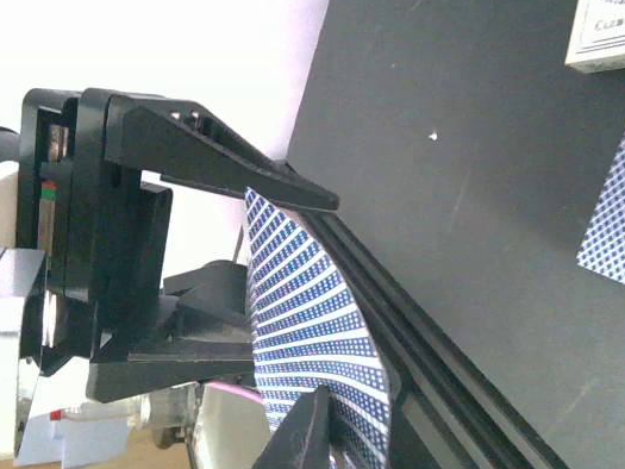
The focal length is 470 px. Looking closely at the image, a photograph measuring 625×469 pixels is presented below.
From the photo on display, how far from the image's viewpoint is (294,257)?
0.347ft

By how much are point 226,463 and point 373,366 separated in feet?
2.268

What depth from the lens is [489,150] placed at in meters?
0.289

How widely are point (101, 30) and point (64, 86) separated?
0.239 feet

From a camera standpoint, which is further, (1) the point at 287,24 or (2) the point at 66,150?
(1) the point at 287,24

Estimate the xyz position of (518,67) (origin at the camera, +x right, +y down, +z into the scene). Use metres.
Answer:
(0.123, -0.100, 0.275)

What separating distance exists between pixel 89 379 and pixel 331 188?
0.334m

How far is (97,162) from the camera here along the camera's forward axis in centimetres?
14.5

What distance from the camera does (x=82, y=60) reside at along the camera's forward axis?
514 mm

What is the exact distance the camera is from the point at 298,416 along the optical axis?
76 mm

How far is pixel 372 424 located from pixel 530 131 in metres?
0.236

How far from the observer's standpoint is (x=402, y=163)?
368 mm

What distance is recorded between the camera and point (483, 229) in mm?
287

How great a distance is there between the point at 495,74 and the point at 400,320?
0.185 meters

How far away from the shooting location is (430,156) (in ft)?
1.113

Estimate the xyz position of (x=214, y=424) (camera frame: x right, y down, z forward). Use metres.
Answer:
(-0.157, 0.306, 0.745)

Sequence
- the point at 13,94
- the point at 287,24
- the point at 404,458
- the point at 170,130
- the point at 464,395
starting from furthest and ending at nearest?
the point at 287,24
the point at 13,94
the point at 464,395
the point at 170,130
the point at 404,458

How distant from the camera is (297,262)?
0.105m

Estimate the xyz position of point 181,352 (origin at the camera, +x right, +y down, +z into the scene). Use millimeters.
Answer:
(-48, 44, 172)

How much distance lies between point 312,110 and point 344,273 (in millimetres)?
204

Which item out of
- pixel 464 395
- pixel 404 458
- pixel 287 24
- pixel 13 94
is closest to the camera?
pixel 404 458

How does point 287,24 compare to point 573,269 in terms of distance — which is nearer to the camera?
point 573,269

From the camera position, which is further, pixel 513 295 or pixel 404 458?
pixel 513 295
